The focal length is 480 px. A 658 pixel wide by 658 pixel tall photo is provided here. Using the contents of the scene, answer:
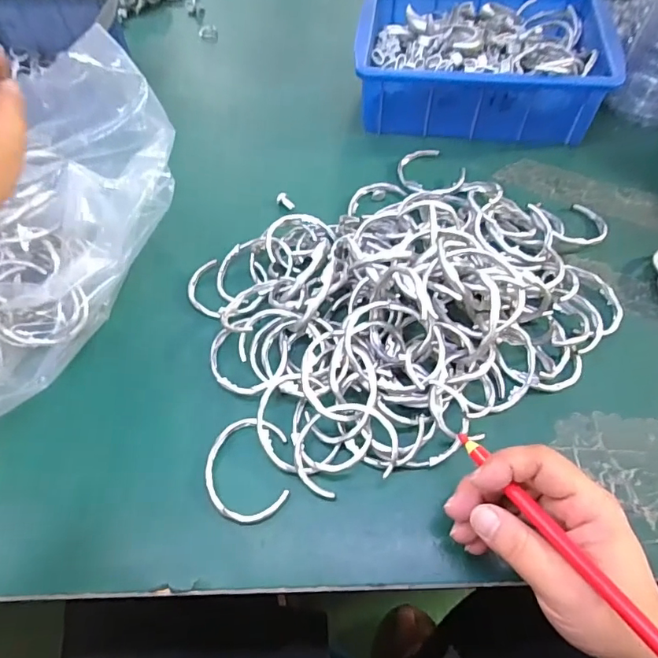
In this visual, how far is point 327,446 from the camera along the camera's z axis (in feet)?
1.093

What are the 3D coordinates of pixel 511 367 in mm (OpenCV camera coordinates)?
(136, 29, 362)

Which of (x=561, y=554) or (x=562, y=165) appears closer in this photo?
(x=561, y=554)

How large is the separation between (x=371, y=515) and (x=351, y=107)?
0.441 meters

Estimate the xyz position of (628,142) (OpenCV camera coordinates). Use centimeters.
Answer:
(30.0, -18.7, 48.5)

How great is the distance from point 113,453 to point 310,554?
0.156 metres

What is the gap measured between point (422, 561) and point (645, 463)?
16.3cm

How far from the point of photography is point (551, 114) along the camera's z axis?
0.456 metres

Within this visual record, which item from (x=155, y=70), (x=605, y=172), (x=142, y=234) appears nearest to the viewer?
(x=142, y=234)

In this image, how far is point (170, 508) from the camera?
0.317 meters

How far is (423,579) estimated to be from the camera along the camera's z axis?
0.293 m

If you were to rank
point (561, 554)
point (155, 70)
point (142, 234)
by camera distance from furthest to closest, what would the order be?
point (155, 70) > point (142, 234) > point (561, 554)

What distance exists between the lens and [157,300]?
40.6 cm

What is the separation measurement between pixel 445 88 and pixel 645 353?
0.290 meters

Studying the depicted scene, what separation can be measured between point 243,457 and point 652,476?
26.9 centimetres

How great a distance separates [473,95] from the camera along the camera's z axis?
454mm

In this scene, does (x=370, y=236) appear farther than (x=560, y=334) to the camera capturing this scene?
Yes

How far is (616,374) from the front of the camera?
1.167 feet

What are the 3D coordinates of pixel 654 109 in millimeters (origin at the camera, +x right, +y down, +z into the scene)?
(339, -229, 504)

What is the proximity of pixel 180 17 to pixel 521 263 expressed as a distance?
567 millimetres

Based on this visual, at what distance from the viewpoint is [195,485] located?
320 millimetres

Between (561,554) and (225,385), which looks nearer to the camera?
(561,554)

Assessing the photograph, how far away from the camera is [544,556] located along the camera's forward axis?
0.240 metres
